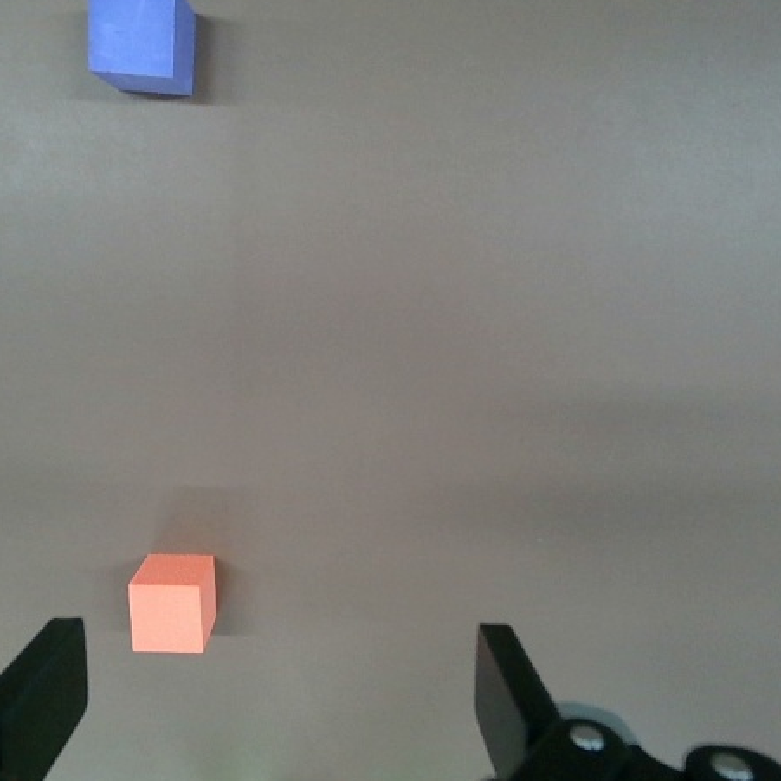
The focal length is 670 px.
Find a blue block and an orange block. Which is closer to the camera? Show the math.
Blue block: pixel (141, 18), depth ≈ 45.5 cm
Orange block: pixel (172, 589), depth ≈ 55.5 cm
Compare the depths: 45.5 < 55.5
Closer to the camera: blue block
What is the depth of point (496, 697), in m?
0.13
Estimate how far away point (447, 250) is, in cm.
54.4
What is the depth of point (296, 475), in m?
0.59
